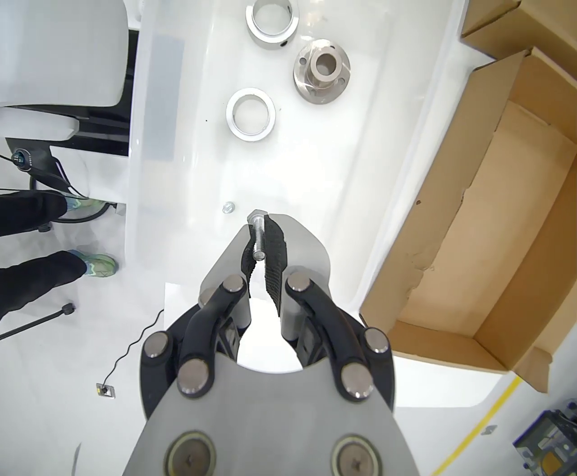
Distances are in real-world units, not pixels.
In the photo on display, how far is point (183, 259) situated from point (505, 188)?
41.4cm

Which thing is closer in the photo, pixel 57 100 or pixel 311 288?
pixel 311 288

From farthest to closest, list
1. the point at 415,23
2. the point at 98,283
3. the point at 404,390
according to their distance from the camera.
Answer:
the point at 98,283 > the point at 404,390 > the point at 415,23

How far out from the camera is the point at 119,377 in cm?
123.5

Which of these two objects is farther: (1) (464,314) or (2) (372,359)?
(1) (464,314)

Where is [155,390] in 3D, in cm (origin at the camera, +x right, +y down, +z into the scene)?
(-3.4, 4.5, 5.9)

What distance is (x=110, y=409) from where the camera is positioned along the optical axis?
1.340 meters

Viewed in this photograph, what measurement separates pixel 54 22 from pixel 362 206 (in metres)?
0.339

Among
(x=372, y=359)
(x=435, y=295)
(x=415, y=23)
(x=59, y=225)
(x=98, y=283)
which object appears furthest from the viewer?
(x=98, y=283)

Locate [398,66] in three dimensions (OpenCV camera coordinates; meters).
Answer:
(0.127, -0.171, 0.210)

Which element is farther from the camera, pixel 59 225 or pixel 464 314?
pixel 59 225

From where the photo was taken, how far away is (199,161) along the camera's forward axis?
0.237 m

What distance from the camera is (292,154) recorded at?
0.236 metres

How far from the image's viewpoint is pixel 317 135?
0.755 feet

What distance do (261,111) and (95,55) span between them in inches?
7.15

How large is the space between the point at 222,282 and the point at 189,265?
207mm

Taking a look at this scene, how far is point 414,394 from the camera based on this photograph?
0.350 meters

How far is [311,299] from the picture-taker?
0.265ft

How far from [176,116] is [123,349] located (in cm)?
141.8

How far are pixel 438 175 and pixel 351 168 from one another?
0.095 m

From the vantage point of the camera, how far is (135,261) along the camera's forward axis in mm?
171

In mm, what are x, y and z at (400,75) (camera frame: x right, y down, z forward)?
(130, -162, 213)

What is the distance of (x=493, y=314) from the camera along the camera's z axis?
0.966ft
